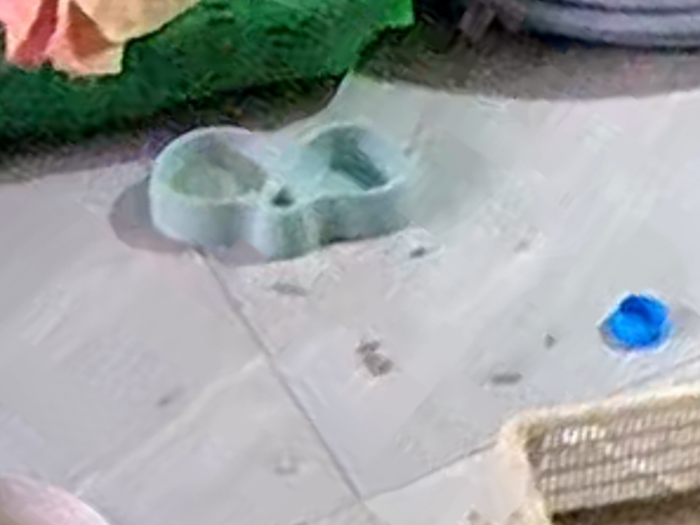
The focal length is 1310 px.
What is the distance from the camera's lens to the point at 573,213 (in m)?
1.490

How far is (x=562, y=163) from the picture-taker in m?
1.572

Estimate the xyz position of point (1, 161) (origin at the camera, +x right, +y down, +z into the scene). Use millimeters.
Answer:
(-381, -111, 1461)

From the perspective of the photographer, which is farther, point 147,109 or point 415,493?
point 147,109

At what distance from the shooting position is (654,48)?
1.776m

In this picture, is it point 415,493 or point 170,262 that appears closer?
point 415,493

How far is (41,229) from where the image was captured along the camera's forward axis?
4.590 feet

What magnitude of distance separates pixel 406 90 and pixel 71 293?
0.524m

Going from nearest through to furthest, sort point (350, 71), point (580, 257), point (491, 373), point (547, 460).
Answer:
point (547, 460) → point (491, 373) → point (580, 257) → point (350, 71)

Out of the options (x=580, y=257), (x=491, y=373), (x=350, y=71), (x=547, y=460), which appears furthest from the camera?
(x=350, y=71)

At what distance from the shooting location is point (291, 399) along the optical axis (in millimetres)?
1272

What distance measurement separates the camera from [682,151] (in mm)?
1622

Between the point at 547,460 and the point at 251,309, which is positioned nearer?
the point at 547,460

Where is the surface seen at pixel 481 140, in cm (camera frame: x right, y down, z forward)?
(15.9, -14.8, 157.1)

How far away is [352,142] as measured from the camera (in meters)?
1.525

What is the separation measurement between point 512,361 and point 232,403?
0.922ft

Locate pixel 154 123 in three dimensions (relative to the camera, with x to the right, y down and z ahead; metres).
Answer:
(-0.222, -0.159, 1.509)

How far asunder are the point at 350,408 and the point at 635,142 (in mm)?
590

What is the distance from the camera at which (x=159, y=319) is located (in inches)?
52.00

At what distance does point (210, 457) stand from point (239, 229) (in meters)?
0.315

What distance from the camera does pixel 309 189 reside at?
1454mm

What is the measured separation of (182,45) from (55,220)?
0.241 m

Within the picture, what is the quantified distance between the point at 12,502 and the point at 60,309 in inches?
18.02
